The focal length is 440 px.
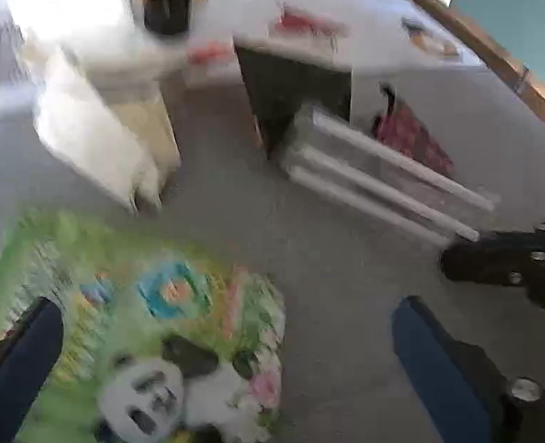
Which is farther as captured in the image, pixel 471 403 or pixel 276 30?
pixel 276 30

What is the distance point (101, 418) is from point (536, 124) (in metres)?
0.38

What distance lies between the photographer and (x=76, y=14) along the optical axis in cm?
26.0

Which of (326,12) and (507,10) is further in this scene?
(507,10)

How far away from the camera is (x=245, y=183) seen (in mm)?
207

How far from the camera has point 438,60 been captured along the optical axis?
0.35m

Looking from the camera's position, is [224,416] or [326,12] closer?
[224,416]

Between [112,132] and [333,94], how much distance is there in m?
0.10

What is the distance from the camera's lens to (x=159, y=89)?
240 mm

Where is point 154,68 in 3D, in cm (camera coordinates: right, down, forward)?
(-7.3, -9.5, 25.2)

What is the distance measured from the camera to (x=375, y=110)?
0.27 m

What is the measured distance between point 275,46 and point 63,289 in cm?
22.8

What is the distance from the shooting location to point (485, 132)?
289 mm

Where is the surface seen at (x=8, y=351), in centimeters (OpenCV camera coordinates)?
(-5.7, 3.0, 8.0)

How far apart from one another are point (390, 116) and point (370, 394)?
0.14 m

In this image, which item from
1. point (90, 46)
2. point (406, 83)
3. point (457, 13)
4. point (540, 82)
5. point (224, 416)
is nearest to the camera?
point (224, 416)

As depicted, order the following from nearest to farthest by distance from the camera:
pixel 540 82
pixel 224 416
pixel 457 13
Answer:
pixel 224 416
pixel 540 82
pixel 457 13

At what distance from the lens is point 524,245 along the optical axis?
6.16 inches

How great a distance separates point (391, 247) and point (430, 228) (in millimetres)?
21

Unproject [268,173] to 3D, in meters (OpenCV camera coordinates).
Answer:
(-0.002, -0.024, 0.214)

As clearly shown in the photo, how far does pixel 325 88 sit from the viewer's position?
19.8cm

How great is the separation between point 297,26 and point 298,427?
0.977 ft

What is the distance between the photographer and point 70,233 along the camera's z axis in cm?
16.7
